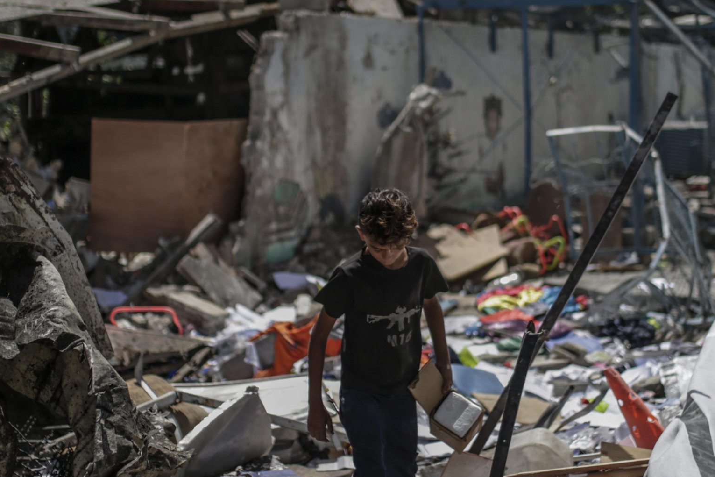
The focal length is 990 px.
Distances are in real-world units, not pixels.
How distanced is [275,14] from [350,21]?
87 cm

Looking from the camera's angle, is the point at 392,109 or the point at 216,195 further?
the point at 392,109

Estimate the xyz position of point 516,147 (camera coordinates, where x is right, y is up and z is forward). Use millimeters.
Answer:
(2152, 1223, 13311)

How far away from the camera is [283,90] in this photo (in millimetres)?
9716

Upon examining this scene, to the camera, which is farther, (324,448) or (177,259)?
(177,259)

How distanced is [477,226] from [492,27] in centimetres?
326

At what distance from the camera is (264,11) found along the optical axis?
32.8 feet

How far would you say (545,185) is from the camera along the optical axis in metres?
10.9

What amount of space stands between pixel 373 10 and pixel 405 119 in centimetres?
168

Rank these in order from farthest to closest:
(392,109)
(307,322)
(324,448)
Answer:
(392,109)
(307,322)
(324,448)

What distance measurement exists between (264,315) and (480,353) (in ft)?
7.07

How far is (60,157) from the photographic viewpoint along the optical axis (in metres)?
11.6

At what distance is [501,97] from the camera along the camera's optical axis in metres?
13.1

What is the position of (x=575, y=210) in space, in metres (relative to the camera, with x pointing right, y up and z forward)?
(2.30, 0.30, 10.42)

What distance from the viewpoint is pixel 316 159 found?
10138mm

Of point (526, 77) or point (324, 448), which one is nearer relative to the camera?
point (324, 448)

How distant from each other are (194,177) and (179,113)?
7.87 ft

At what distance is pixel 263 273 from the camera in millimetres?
9345

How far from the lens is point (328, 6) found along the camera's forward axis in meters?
10.6

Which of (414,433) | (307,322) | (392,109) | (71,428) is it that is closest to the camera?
(71,428)

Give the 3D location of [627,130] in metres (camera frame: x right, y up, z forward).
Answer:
(2.22, 0.89, 8.07)

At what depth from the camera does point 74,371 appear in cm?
287

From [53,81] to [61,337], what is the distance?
6949mm
